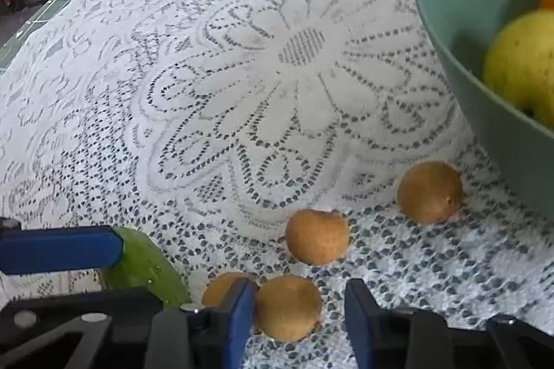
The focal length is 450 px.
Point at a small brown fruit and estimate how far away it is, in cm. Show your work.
Pixel: (428, 192)
Opposite edges: (397, 200), (461, 185)
Size in the image = sqrt((461 - 397)^2 + (200 - 185)^2) = 66 px
Actual size ≈ 2.6 cm
Distance from the camera = focal length * actual size / size in the image = 450 * 2.6 / 66 = 17.7 cm
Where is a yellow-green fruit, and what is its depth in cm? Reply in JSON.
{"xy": [546, 62], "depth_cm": 13.9}
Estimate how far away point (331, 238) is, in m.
0.18
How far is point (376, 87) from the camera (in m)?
0.24
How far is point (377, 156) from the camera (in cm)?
21.6
